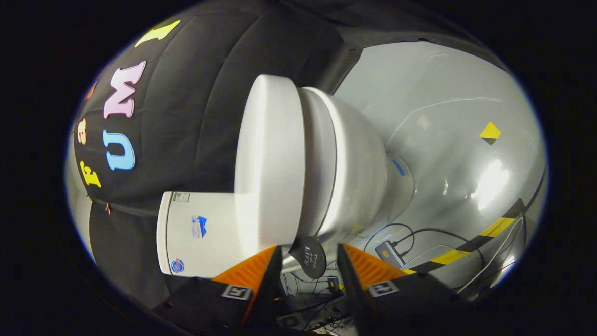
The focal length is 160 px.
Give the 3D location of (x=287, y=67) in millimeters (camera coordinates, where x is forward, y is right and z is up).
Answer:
(616, -56, 525)

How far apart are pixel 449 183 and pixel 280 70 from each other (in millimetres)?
800

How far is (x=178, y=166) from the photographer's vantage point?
747 mm

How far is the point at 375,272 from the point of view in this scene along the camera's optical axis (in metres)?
0.076

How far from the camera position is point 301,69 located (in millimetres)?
645

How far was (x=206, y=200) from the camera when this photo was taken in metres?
0.451

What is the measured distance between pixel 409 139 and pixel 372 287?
511mm

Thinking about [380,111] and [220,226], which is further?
[380,111]

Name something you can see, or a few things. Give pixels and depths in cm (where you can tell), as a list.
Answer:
- small grey box (389, 253)
- tank (198, 232): 36.3 cm
- glossy grey floor (460, 156)
- yellow marker (489, 132)

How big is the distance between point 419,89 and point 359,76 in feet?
0.997

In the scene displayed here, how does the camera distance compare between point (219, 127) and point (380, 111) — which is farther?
point (219, 127)

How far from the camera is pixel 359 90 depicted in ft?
1.971

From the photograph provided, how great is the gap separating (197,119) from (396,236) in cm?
94.3

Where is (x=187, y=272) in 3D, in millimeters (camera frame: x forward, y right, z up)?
(260, -295, -294)

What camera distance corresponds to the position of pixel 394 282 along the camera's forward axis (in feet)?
0.182

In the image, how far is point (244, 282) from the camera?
0.233 ft

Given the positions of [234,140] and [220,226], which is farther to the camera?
[234,140]

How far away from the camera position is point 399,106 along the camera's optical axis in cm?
45.1
